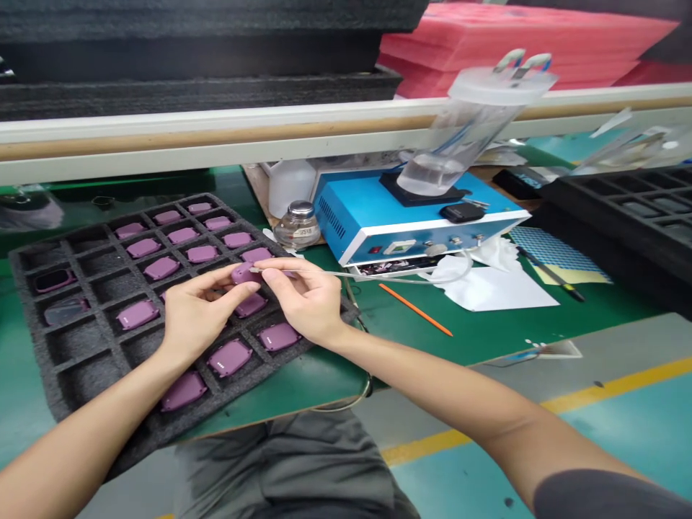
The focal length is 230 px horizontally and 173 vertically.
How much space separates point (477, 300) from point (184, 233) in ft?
1.668

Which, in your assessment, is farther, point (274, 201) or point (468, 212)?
point (274, 201)

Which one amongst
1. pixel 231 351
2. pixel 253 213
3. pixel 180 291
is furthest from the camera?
pixel 253 213

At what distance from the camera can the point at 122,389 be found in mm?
153

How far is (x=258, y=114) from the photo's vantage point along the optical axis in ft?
0.748

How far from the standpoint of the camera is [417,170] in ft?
1.199

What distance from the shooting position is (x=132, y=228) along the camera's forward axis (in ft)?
1.061

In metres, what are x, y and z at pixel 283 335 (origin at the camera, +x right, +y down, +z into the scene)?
(-0.078, 0.128, 0.285)

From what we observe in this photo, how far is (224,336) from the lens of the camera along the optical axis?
0.853 feet

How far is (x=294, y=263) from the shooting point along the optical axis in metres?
0.242

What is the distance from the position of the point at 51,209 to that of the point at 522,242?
4.885 ft

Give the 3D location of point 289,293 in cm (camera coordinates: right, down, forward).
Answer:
(-5.7, 4.6, 23.2)

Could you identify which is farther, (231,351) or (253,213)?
(253,213)

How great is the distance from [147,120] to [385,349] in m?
0.396

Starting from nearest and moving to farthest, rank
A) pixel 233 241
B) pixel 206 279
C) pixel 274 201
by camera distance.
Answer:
pixel 206 279 < pixel 233 241 < pixel 274 201

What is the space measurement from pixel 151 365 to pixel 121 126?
12.00 inches

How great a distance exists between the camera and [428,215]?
1.234 ft

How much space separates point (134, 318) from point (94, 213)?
726 millimetres

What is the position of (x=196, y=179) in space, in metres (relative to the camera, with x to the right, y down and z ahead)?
(-0.394, -0.291, 0.547)

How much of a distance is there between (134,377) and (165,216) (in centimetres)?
35.9

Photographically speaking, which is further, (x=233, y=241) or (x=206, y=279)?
(x=233, y=241)

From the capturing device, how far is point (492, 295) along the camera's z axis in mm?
471

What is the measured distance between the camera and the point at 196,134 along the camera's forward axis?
0.205 m
